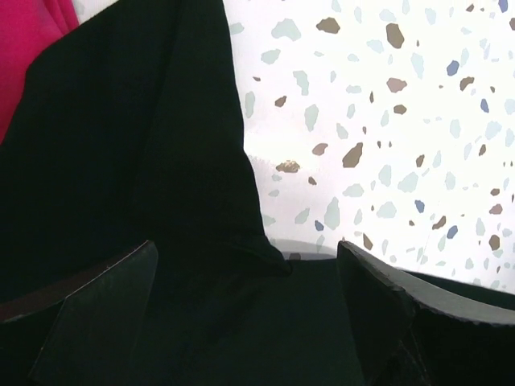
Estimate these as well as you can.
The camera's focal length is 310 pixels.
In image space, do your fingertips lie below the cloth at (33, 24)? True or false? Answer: True.
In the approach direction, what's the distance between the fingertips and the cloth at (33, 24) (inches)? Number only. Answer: 3.0
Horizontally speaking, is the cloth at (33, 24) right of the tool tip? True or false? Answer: False.
